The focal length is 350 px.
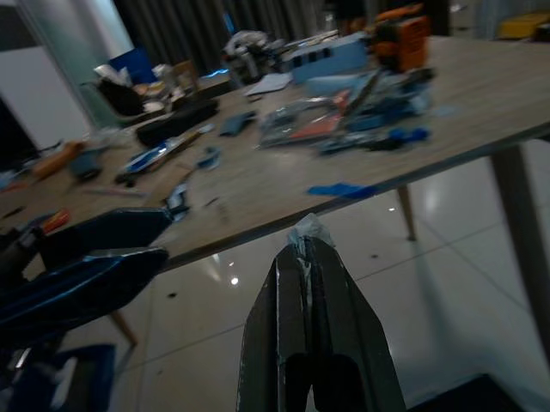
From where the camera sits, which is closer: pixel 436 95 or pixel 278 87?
pixel 436 95

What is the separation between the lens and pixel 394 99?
455 mm

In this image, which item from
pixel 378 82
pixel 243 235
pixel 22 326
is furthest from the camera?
pixel 378 82

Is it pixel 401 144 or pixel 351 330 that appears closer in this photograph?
pixel 351 330

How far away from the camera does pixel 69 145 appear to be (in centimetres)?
81.0

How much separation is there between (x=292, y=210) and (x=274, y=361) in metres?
0.287

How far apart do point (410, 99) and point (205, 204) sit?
295 mm

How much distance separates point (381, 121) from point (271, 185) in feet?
0.574

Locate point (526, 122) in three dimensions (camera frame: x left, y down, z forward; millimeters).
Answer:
(-259, -82, 363)

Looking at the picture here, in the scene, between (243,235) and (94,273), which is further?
(243,235)

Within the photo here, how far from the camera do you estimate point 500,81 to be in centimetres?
47.1

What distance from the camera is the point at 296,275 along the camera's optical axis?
8.7 cm

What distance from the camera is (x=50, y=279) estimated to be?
14.2 centimetres

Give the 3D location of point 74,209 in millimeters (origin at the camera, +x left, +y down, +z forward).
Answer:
(304, 11, 526)

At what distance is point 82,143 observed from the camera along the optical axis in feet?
2.662

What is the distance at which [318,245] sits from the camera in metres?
0.101

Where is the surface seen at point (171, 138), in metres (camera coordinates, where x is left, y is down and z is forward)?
(0.197, -0.118, 0.658)

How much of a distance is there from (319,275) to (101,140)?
0.856 meters

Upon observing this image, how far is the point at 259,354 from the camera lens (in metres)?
0.068

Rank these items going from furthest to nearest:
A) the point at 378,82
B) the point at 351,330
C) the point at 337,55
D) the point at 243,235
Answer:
the point at 337,55, the point at 378,82, the point at 243,235, the point at 351,330

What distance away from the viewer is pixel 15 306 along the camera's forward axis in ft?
0.456

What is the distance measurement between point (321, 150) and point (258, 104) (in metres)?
0.366

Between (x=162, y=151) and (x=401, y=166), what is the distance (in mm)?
413
